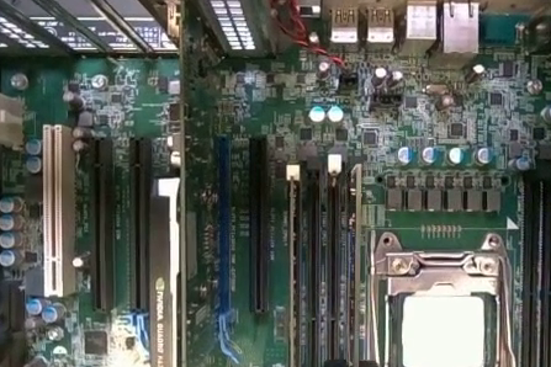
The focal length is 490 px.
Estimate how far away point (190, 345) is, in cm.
19.0
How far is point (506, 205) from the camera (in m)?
0.257
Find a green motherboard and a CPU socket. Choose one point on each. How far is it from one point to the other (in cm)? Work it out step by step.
Green motherboard: pixel (308, 160), depth ~ 23.1 cm
CPU socket: pixel (440, 304), depth ~ 25.2 cm
Offset across the image ~ 9.9 cm
Depth offset = 25.2 - 23.1 = 2.1 cm
Total distance = sqrt(offset across the image**2 + depth offset**2) = sqrt(9.9**2 + 2.1**2) = 10.1 cm
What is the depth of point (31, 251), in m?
0.252
